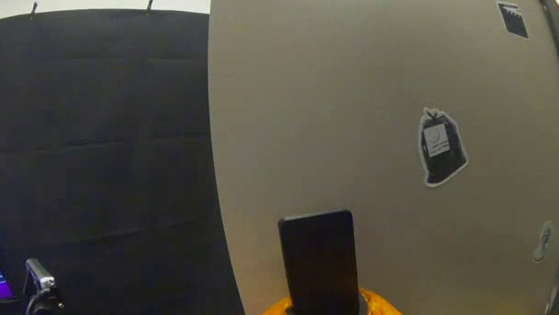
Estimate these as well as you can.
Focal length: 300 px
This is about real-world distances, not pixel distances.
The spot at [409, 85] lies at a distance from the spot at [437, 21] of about 0.065 meters.
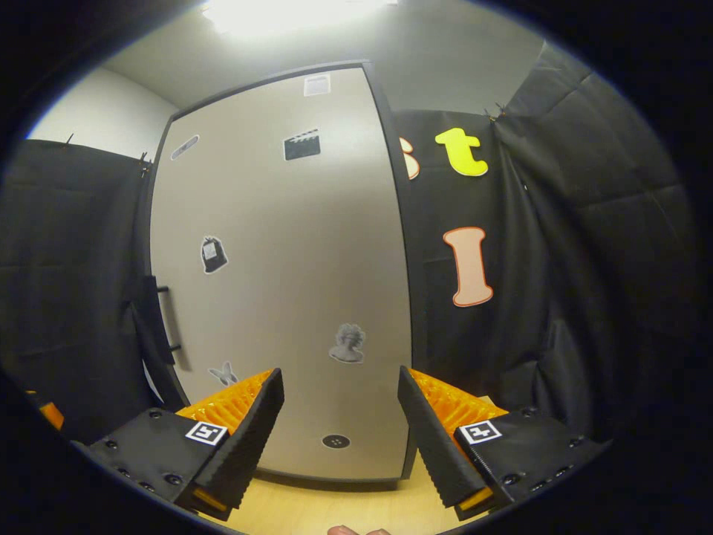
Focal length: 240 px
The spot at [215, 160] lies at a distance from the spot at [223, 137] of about 0.045 meters.
